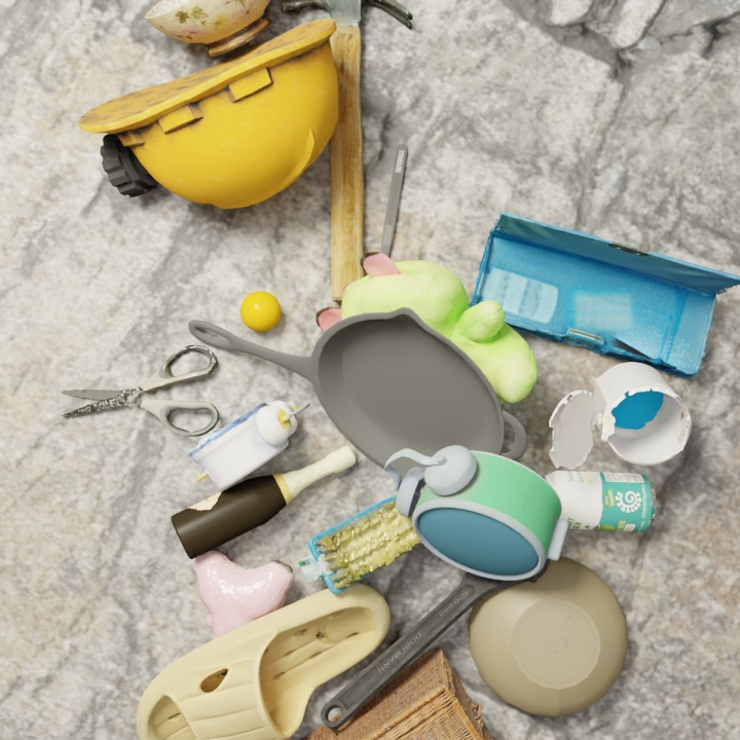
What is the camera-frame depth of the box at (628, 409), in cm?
85.3
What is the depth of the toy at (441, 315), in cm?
88.4
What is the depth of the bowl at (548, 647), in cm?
88.6
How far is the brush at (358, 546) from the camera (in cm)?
89.1
